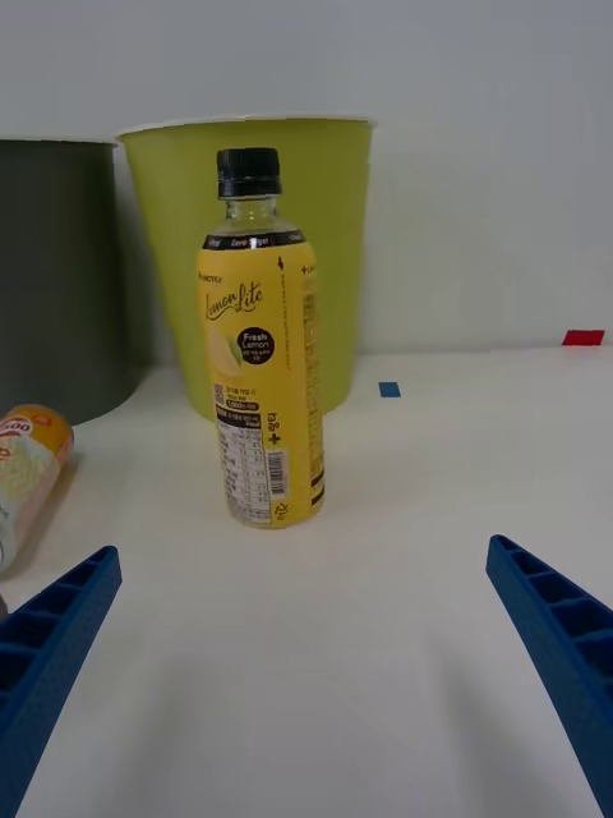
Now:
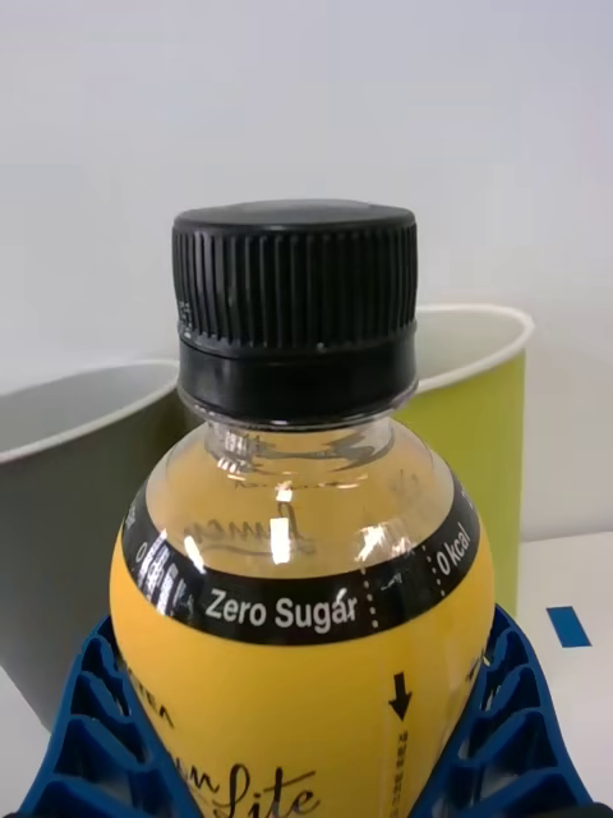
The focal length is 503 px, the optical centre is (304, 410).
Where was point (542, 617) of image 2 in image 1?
[373, 386]
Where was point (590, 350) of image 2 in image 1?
[438, 193]
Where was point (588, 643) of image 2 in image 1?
[398, 395]
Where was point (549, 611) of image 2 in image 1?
[380, 384]
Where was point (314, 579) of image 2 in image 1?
moved
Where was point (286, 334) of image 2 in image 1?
moved
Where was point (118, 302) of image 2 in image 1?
[61, 85]
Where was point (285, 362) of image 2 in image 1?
moved
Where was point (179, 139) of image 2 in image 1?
out of view
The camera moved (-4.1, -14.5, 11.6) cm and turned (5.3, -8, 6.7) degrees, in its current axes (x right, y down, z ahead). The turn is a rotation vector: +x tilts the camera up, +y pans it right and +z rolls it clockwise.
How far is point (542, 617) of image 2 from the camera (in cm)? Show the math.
Same point in image 1: (373, 386)
Lens distortion: small
Corrected for the turn = (373, 386) rotated by (-5.3, 8, -6.7) degrees = (446, 420)
Shift in y = 420 - 617 = -197 px
Pixels from centre = 420 - 410 = 10 px
Depth = (focal length * move down - pixels from centre * move ahead) / shift = (503 * (-14.5) - 10 * 11.6) / (-197) = (-7293.5 - 116) / (-197) = -7409.5 / (-197) = 37.6 cm
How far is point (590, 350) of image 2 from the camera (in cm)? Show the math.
Same point in image 1: (438, 193)
Lens distortion: small
Corrected for the turn = (438, 193) rotated by (-5.3, 8, -6.7) degrees = (486, 220)
Shift in y = 220 - 350 = -130 px
Pixels from centre = 220 - 410 = -190 px
Depth = (focal length * move down - pixels from centre * move ahead) / shift = (503 * (-14.5) - (-190) * 11.6) / (-130) = (-7293.5 - (-2204)) / (-130) = -5089.5 / (-130) = 39.1 cm
